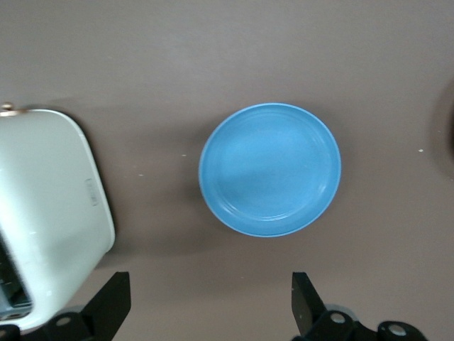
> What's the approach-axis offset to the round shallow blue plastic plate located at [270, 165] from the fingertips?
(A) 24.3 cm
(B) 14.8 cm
A
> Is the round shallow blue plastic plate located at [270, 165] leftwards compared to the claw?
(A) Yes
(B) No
B
